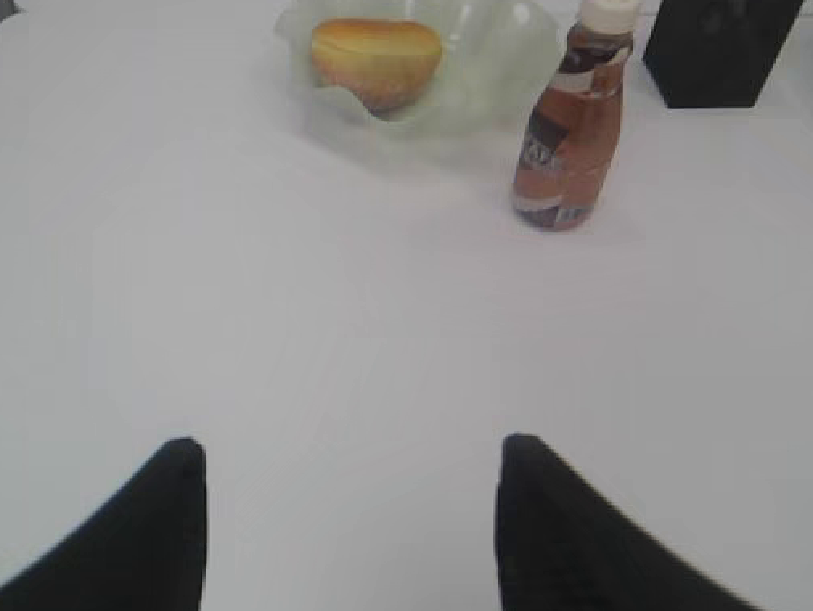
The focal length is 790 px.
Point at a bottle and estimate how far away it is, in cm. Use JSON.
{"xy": [571, 135], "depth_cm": 46.7}
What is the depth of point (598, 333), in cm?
47.4
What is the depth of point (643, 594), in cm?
7.7
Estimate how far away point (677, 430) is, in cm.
43.3
